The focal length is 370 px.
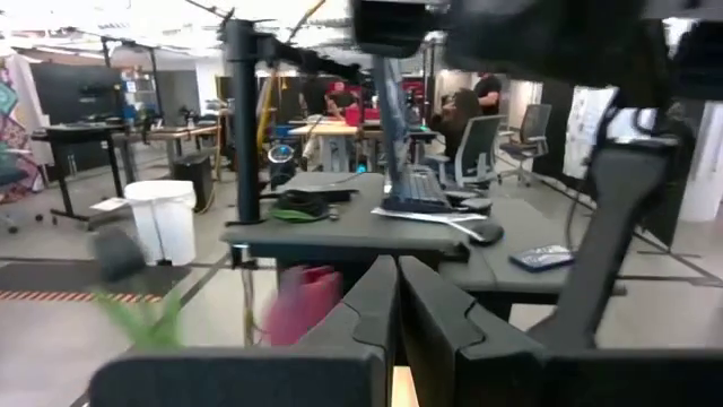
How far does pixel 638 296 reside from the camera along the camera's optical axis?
234.2cm

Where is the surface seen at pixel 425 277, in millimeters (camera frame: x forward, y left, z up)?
(88, -15, -17)

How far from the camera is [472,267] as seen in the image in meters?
0.75

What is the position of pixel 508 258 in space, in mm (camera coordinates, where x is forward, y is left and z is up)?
(780, -308, -110)

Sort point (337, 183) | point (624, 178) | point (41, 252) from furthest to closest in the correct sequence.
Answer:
point (41, 252)
point (337, 183)
point (624, 178)

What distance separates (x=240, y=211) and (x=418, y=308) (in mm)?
734

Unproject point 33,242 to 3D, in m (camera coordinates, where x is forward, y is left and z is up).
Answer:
(3.085, 2.824, -0.303)

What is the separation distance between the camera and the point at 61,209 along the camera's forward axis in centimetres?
368.2

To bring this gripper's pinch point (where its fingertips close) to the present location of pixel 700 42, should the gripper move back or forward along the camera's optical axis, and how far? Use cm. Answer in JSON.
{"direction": "forward", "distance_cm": 3.4}

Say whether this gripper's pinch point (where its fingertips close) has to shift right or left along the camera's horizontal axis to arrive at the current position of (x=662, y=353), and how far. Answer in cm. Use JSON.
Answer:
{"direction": "right", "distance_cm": 1.9}

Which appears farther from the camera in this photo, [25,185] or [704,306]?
[25,185]

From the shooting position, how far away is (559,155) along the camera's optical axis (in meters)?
4.71

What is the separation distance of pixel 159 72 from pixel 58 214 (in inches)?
80.87

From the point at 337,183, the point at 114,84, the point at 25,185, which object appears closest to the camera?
the point at 337,183

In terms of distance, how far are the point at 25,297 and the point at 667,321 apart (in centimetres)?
390.8

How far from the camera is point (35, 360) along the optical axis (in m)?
1.77

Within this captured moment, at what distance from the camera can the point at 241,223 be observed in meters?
0.76

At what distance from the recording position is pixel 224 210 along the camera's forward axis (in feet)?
12.73

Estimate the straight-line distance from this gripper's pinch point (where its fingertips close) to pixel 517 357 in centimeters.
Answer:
6.9

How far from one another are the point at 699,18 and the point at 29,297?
10.452 ft

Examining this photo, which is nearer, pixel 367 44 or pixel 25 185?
pixel 367 44

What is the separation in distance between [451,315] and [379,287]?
0.061 ft

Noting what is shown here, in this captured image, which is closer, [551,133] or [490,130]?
[490,130]

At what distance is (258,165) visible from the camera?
751 mm

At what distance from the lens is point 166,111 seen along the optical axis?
4613 mm

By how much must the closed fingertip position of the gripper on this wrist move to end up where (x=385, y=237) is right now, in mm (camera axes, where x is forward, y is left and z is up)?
(584, -30, -39)

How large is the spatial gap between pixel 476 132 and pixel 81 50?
4.51 metres
